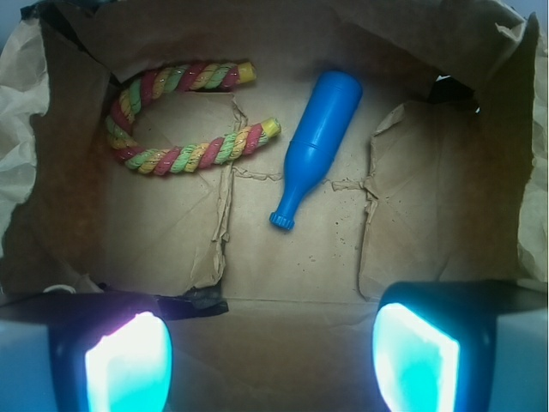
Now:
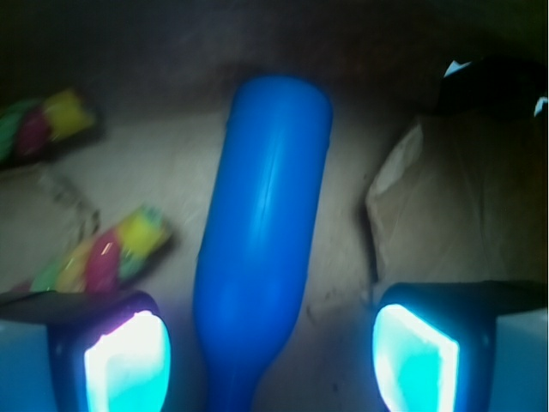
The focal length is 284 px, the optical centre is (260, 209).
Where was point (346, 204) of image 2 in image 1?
[364, 139]
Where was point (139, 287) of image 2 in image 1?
[259, 155]
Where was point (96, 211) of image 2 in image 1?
[247, 118]
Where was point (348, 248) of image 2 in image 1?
[359, 160]
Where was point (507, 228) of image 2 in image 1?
[451, 170]
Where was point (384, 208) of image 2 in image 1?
[382, 143]
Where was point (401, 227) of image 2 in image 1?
[389, 155]
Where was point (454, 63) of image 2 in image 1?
[440, 75]
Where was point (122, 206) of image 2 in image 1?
[258, 118]
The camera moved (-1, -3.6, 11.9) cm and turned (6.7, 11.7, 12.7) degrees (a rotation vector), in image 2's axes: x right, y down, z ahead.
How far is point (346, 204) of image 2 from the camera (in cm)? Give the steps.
Match in image 1: (364, 139)
Lens distortion: small
Without the rotation = (364, 139) rotated by (-6.7, -11.7, -12.7) degrees = (288, 162)
Parallax in x = 288 − 346 = -58 px
Pixels from centre = 288 − 260 = 28 px
Depth = (focal length × move right − pixels from centre × move ahead) / parallax = (284 × (-1) − 28 × 11.9) / (-58) = (-284 − 333.2) / (-58) = -617.2 / (-58) = 10.6 cm
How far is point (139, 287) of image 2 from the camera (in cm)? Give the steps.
Match in image 1: (259, 155)
Lens distortion: small
Without the rotation = (259, 155) rotated by (-6.7, -11.7, -12.7) degrees = (193, 196)
Parallax in y = 196 − 287 = -91 px
Pixels from centre = 196 − 209 = -13 px
Depth = (focal length × move down − pixels from centre × move ahead) / parallax = (284 × (-3.6) − (-13) × 11.9) / (-91) = (-1022.4 − (-154.7)) / (-91) = -867.7 / (-91) = 9.5 cm
